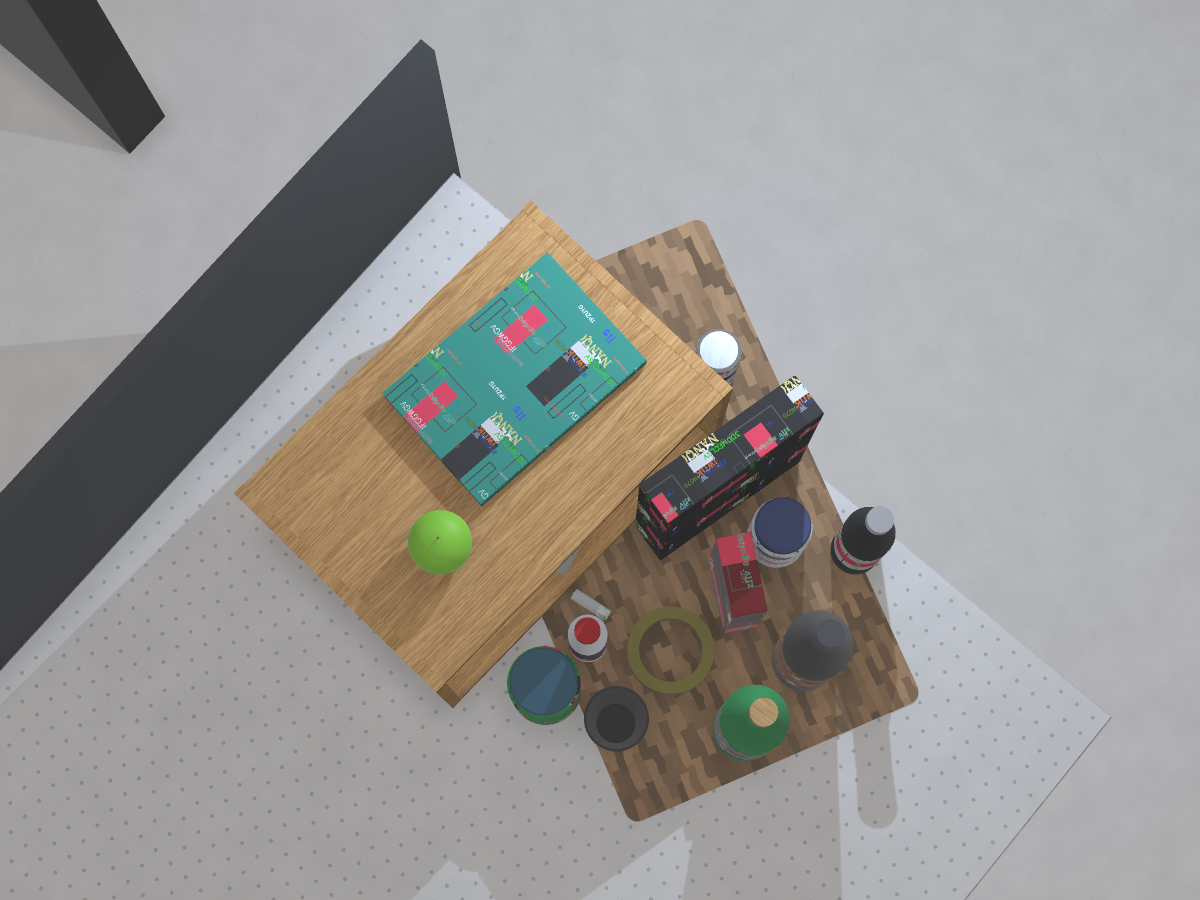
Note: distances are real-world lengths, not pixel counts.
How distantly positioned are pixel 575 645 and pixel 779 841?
34.5 cm

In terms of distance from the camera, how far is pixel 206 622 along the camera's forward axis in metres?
2.454

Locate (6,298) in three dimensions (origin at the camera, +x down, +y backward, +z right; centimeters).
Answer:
(-24.3, -325.0, -95.0)

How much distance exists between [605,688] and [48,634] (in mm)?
683

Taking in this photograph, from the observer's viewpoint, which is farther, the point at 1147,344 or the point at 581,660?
the point at 1147,344

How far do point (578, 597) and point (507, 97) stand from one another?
1.159 m

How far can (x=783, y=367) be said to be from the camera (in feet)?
10.590

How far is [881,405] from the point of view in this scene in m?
3.216

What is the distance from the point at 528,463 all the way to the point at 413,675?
1.211ft

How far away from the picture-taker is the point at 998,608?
315.2cm

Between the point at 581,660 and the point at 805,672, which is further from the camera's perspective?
the point at 581,660

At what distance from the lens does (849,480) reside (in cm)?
319.2

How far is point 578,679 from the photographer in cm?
233.6

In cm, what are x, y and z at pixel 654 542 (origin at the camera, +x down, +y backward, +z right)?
(10.9, -240.3, 6.5)

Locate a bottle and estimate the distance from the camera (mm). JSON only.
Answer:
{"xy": [812, 651], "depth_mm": 2213}

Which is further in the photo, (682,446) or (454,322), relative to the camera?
(682,446)

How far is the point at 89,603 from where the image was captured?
245.9cm

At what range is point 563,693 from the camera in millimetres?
2315
